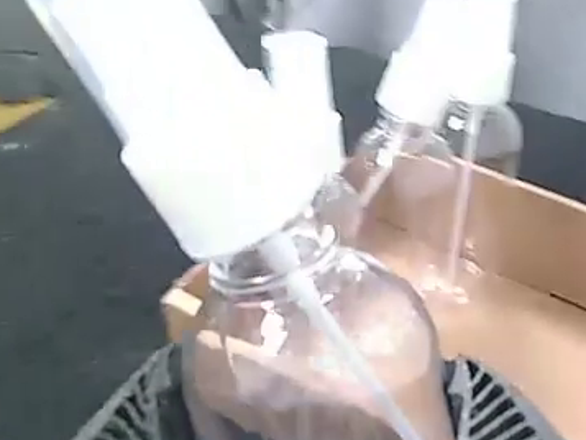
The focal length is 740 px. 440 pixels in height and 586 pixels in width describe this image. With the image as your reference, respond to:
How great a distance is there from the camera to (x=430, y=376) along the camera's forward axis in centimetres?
11.3

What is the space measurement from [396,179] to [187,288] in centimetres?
9.0

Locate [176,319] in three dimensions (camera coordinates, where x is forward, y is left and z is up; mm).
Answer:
(270, 41, -36)

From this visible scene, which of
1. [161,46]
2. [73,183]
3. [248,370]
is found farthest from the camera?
[73,183]

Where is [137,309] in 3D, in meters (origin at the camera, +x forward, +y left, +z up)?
(0.334, 0.068, -0.039)

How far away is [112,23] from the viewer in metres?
0.088

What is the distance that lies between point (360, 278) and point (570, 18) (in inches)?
19.81

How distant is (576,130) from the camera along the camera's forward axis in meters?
0.442

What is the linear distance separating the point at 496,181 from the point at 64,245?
0.207 metres

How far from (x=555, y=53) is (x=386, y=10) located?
0.475 ft

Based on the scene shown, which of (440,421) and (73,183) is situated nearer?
(440,421)

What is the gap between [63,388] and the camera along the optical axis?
0.301 metres

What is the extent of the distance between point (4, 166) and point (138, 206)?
8.9cm

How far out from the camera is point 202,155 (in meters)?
0.091

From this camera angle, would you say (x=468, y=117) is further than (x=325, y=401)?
Yes

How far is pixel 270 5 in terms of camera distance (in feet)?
2.313

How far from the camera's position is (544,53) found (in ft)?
1.859

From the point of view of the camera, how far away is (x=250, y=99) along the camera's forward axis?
0.096 meters

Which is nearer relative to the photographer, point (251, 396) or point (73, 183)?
point (251, 396)

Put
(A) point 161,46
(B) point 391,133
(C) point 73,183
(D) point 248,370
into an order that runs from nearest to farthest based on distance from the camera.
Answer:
(A) point 161,46 < (D) point 248,370 < (B) point 391,133 < (C) point 73,183

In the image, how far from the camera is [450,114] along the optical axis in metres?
0.278

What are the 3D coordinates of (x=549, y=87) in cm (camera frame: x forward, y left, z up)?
(57.6, -20.1, 10.4)

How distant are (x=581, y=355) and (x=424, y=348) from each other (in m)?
0.216
